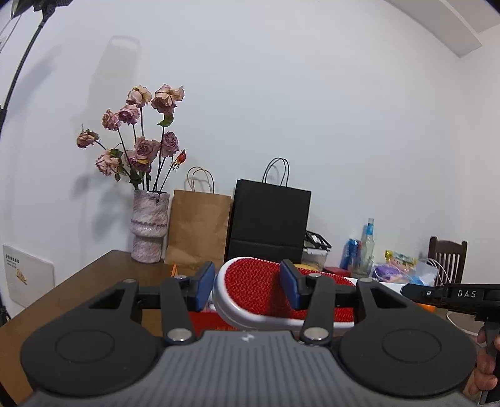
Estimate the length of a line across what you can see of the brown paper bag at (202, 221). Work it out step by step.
Physical size: about 20.6 cm
Edges: (170, 218), (228, 225)
Size in the image = sqrt((228 - 170)^2 + (225 - 218)^2) = 58 px
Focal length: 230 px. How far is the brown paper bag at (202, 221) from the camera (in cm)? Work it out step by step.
Distance = focal length * physical size / size in the image = 230 * 20.6 / 58 = 81.7 cm
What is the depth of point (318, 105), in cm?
87.4
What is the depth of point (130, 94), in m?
0.568
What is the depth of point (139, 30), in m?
0.737
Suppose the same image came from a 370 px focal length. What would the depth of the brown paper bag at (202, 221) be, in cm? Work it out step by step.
Distance = focal length * physical size / size in the image = 370 * 20.6 / 58 = 131.4 cm
